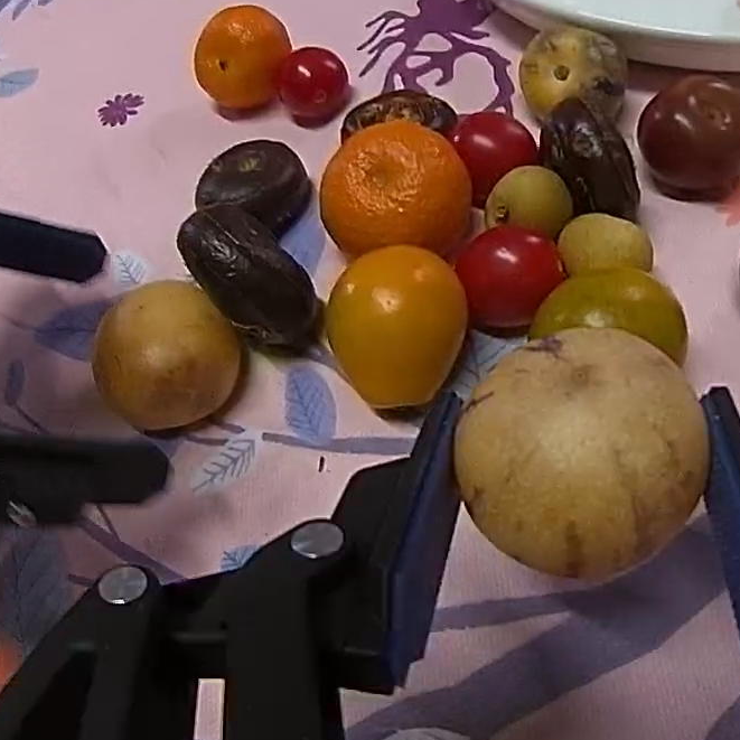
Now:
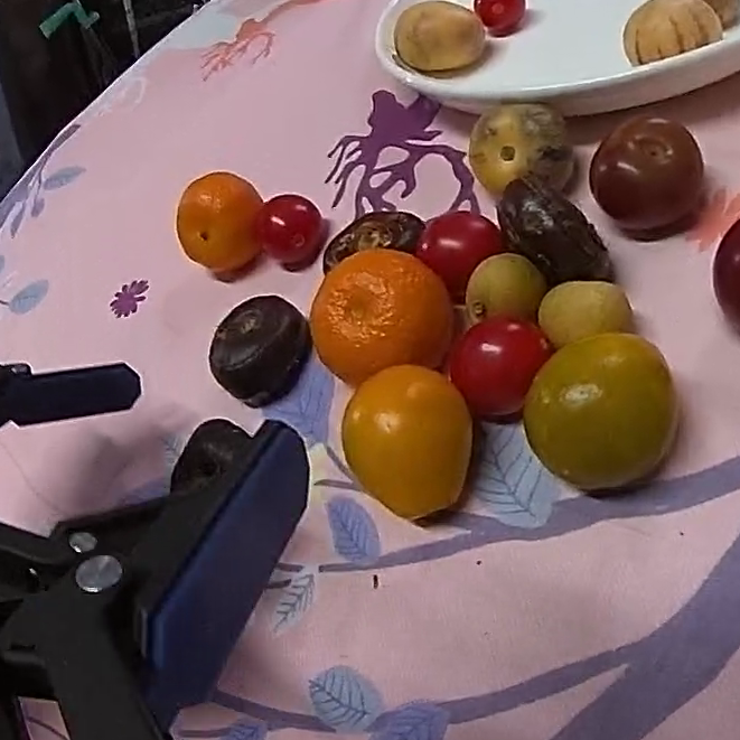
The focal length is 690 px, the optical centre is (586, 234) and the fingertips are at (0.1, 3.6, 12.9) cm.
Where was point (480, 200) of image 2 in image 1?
[518, 111]
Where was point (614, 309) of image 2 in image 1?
[639, 252]
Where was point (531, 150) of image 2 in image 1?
[587, 76]
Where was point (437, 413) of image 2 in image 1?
[439, 304]
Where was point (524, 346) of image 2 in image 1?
[541, 262]
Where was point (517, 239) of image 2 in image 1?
[560, 155]
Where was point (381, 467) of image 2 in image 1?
[365, 345]
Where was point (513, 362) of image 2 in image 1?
[525, 275]
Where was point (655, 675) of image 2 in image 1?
[596, 630]
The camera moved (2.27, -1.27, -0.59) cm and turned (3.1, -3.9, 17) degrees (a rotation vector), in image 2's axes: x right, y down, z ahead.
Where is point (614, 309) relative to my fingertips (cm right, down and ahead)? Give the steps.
In image 1: (639, 252)
Lens distortion: small
With the camera's turn undone = (639, 252) rotated by (-3.1, 3.9, -17) degrees = (695, 266)
Disparity in x = 695 - 614 = 81 px
Pixels from centre = 695 - 586 = 109 px
Depth = (focal length * move right - pixels from centre * move ahead) / disparity = (690 * 2.27 - 109 * (-0.59)) / 81 = (1566.3 - (-64.31)) / 81 = 1630.61 / 81 = 20.1 cm
Right of the camera = (x - centre x) * depth / focal length = (614 - 586) * 20.1 / 690 = 0.8 cm
Down from the camera = (y - centre y) * depth / focal length = (309 - 234) * 20.1 / 690 = 2.2 cm
Offset = (right, down, depth) - fingertips = (0.8, 2.2, 20.1) - (0.1, 3.6, 12.9) = (0.7, -1.4, 7.2) cm
Between the fingers? no
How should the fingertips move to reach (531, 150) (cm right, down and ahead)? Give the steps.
In image 1: (587, 76)
Lens distortion: small
With the camera's turn undone = (587, 76) rotated by (-3.1, 3.9, -17) degrees = (593, 114)
Disparity in x = 593 - 531 = 62 px
Pixels from centre = 593 - 586 = 7 px
Depth = (focal length * move right - pixels from centre * move ahead) / disparity = (690 * 2.27 - 7 * (-0.59)) / 62 = (1566.3 - (-4.13)) / 62 = 1570.43 / 62 = 25.3 cm
Right of the camera = (x - centre x) * depth / focal length = (531 - 586) * 25.3 / 690 = -2.0 cm
Down from the camera = (y - centre y) * depth / focal length = (150 - 234) * 25.3 / 690 = -3.1 cm
Offset = (right, down, depth) - fingertips = (-2.0, -3.1, 25.3) - (0.1, 3.6, 12.9) = (-2.1, -6.7, 12.4) cm
Between the fingers? no
